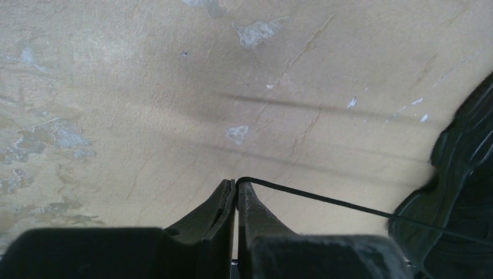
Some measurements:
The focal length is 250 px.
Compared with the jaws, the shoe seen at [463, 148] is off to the right.
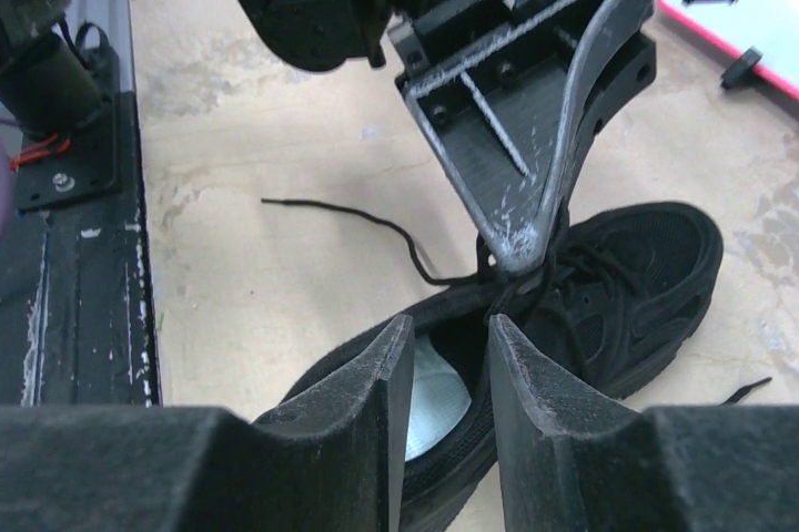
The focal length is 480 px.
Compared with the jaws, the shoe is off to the right.
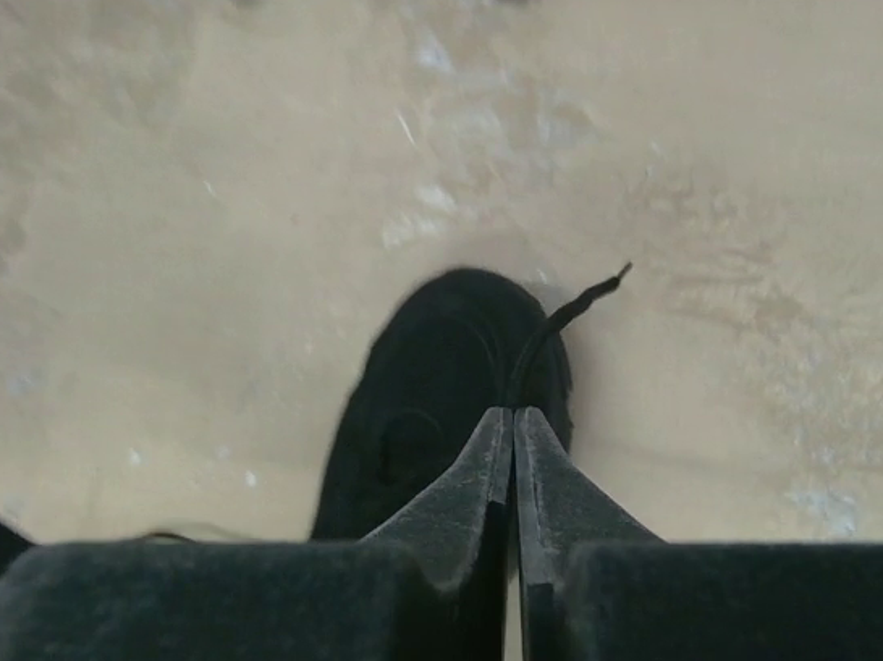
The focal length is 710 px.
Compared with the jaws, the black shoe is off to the left.
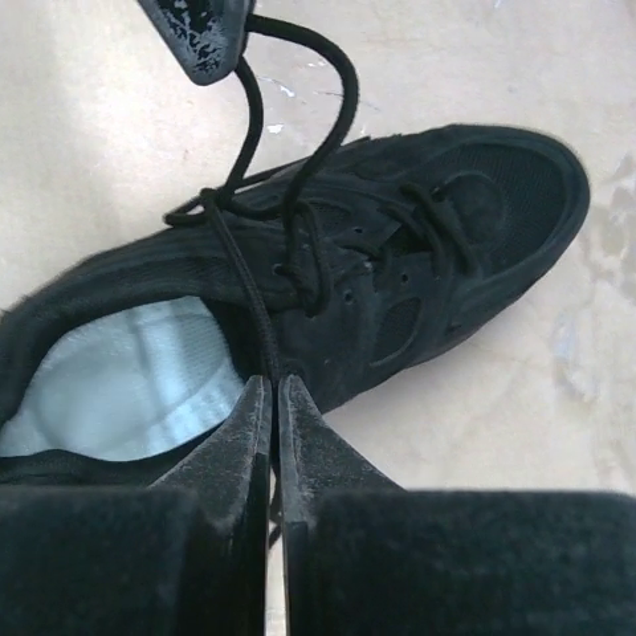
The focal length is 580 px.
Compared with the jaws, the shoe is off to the right.
